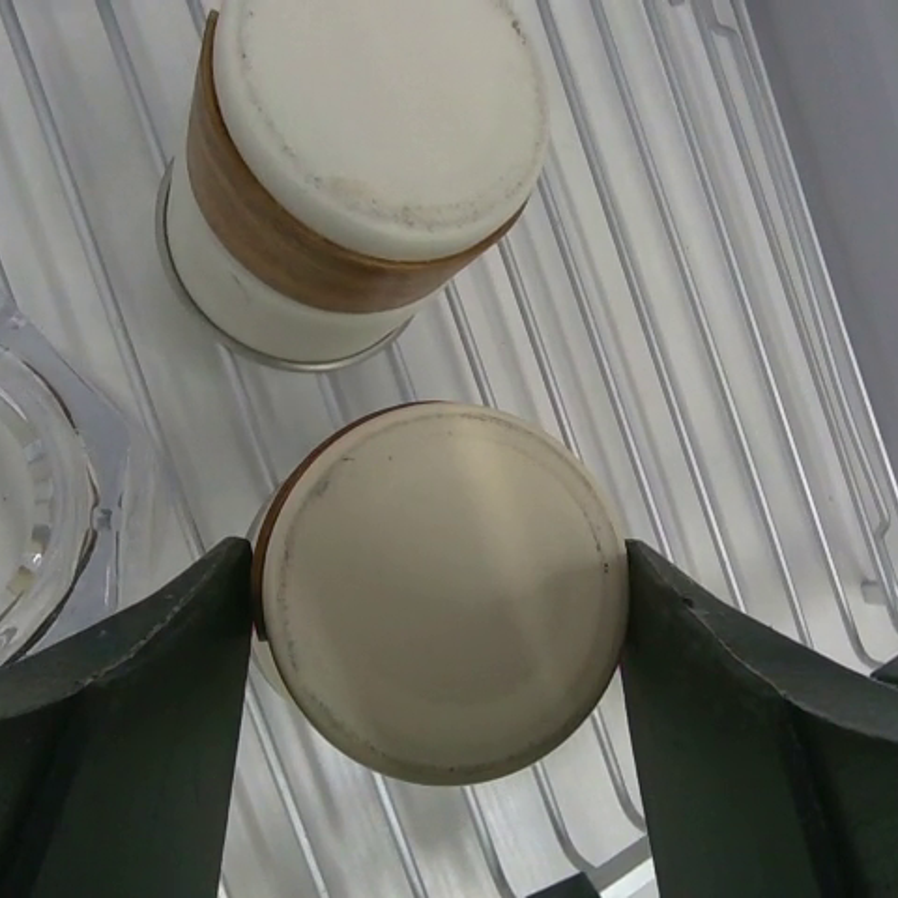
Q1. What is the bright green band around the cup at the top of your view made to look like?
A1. The band is brown, not green, and looks like wood.

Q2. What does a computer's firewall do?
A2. A firewall monitors network traffic and blocks connections that its rules don't allow.

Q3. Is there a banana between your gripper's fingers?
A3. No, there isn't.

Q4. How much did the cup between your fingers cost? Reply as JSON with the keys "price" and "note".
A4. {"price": null, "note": "The price can't be told from the photo."}

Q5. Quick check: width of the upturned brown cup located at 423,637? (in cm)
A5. The upturned brown cup located at 423,637 has a width of 6.4 cm.

